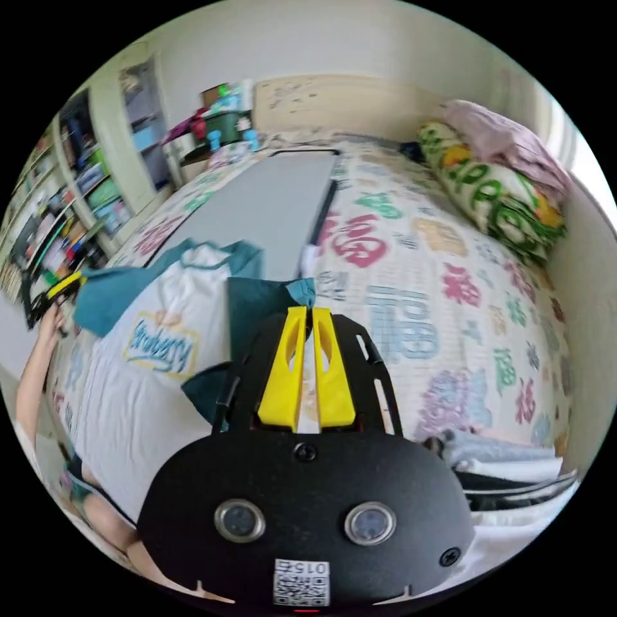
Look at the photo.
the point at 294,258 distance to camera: 13.8 inches
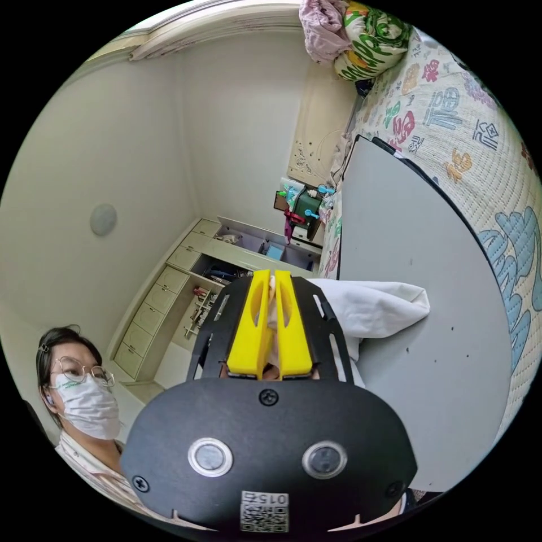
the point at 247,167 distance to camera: 79.2 inches
